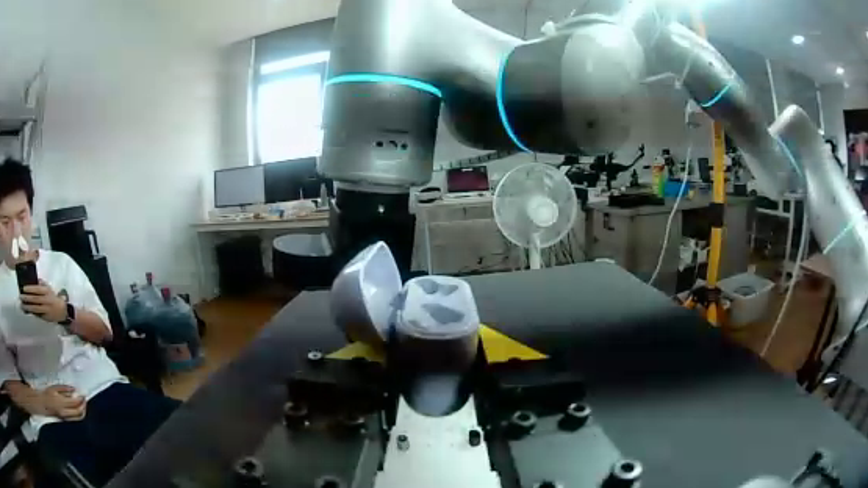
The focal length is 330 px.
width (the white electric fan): 32.2 cm
